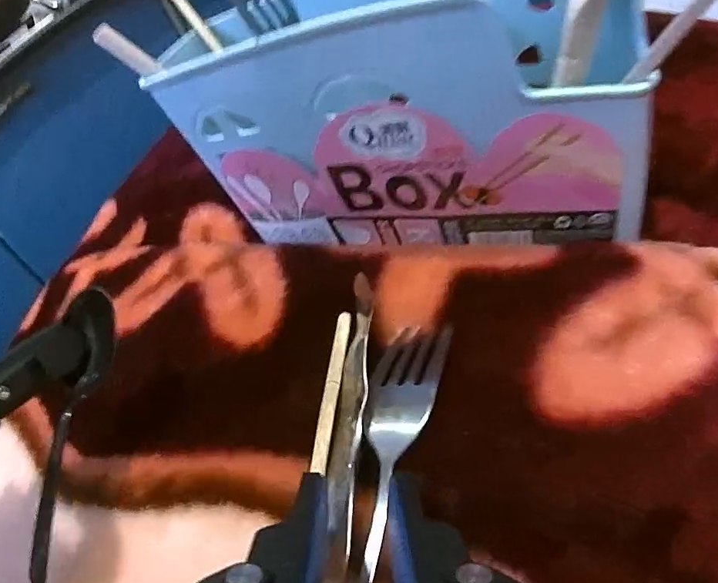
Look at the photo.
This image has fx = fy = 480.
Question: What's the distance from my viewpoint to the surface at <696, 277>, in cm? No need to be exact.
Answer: Around 14 cm

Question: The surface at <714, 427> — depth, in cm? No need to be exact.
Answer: Around 11 cm

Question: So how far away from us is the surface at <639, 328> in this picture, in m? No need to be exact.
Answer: Around 0.14 m

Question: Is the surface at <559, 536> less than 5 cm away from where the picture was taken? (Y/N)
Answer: N

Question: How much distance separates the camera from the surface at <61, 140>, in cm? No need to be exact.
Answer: Around 53 cm

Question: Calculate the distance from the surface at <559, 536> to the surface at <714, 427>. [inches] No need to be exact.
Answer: Around 2 in

